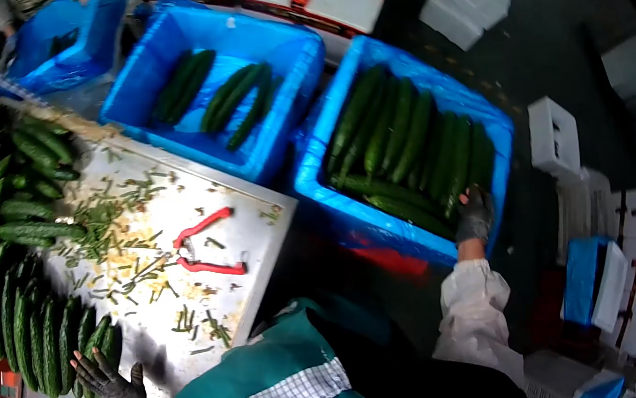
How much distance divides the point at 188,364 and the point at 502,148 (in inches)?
31.86

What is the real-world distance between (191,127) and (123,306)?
484 mm

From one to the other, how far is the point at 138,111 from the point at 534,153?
6.516 ft

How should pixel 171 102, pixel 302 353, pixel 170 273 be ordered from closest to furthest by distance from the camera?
pixel 302 353 → pixel 170 273 → pixel 171 102

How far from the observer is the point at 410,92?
60.2 centimetres

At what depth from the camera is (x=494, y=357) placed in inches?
9.98

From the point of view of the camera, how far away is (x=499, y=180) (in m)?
0.565

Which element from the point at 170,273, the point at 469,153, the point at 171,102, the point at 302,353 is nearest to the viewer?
the point at 302,353

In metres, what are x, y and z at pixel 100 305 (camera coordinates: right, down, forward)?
(-0.425, 0.206, 0.418)

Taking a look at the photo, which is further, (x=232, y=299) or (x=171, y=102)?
(x=171, y=102)

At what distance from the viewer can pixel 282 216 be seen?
0.458m

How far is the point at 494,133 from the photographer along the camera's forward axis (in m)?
0.607

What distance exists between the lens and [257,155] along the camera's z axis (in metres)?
0.543

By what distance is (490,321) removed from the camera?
0.342m

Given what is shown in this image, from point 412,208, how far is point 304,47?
41.3 cm

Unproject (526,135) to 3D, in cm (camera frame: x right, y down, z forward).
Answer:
(134.4, -42.2, 146.4)

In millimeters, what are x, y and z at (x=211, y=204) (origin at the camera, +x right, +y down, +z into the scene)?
(-176, 9, 453)

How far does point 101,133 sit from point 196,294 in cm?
35.8

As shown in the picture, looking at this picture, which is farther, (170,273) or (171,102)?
(171,102)

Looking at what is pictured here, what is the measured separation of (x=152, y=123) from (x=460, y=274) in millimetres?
806

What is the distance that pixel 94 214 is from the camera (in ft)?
1.426

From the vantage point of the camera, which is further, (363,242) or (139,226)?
(363,242)

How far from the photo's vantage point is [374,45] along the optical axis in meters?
0.563
